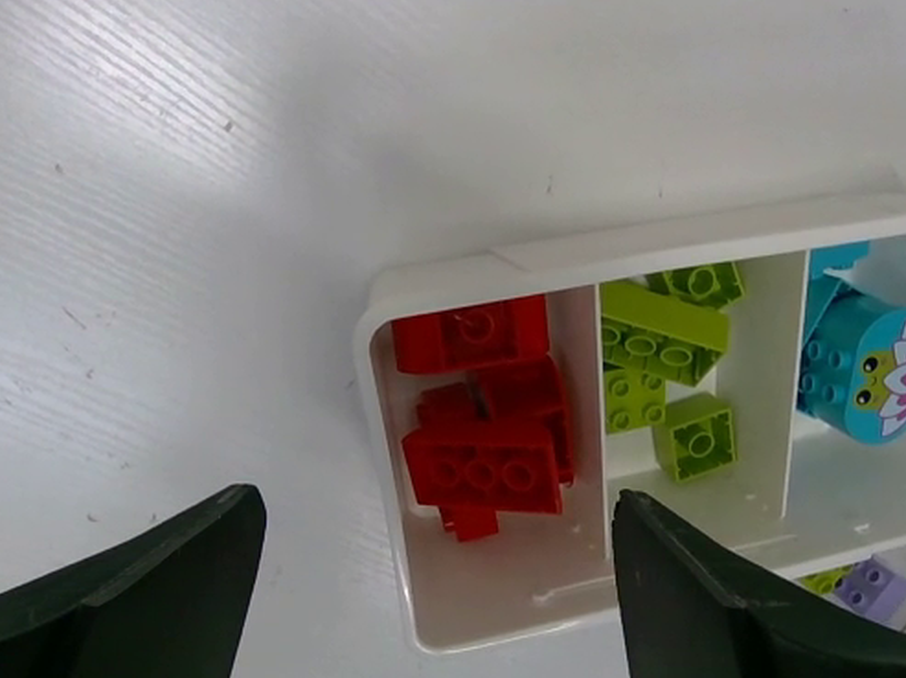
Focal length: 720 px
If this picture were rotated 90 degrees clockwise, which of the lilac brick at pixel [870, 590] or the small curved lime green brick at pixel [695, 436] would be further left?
The lilac brick.
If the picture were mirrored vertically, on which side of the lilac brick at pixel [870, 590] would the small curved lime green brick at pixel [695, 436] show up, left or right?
Left.
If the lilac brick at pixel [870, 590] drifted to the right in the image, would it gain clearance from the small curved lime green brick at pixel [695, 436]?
Yes.
